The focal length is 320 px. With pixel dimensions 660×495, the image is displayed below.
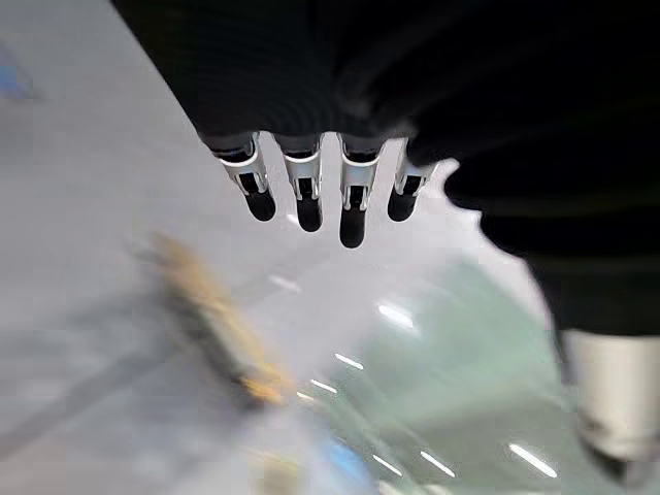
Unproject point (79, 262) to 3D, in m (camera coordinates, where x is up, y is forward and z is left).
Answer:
(0.010, 0.550, 0.437)

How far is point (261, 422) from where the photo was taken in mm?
521

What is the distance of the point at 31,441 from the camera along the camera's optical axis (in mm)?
410

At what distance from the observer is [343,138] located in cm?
9.3

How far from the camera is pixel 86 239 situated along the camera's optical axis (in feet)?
1.88

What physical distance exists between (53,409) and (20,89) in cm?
70.0

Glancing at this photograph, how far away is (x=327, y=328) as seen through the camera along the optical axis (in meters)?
0.66

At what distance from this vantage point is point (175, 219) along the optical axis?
0.66 m

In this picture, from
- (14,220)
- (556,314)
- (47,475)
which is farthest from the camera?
(14,220)

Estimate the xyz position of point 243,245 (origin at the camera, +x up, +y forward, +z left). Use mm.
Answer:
(48, 687, 197)

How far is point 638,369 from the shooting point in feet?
0.49

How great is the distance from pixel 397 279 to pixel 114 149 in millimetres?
702

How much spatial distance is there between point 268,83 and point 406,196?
92mm

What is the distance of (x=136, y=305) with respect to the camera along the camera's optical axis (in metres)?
0.55

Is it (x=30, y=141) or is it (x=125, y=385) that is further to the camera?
(x=30, y=141)

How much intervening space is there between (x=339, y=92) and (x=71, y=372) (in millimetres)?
592

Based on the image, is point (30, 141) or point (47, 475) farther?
point (30, 141)

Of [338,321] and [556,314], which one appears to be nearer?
[556,314]

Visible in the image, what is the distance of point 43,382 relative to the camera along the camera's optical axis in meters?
0.45

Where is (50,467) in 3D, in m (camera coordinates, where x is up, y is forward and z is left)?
(-0.255, 0.404, 0.364)

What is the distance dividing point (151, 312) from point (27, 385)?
177mm

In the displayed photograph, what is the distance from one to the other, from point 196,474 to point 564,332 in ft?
1.66

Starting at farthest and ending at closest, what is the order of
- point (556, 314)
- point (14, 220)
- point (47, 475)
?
point (14, 220) > point (47, 475) > point (556, 314)
